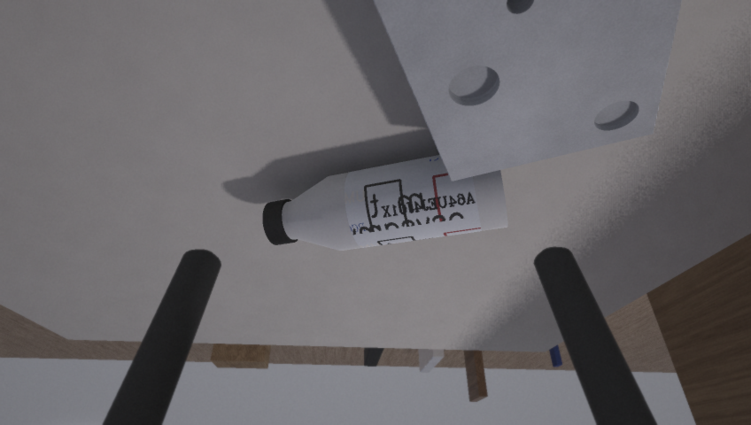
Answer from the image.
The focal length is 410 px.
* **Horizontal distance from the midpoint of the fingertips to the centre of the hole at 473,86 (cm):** 4.2
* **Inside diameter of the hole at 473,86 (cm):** 2.0
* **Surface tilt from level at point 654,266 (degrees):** 0
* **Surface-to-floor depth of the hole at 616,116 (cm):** 0.4
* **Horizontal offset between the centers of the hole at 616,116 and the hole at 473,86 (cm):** 6.7
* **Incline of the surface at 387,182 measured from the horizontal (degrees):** 86
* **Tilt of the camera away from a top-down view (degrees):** 57
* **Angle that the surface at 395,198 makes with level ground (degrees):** 61
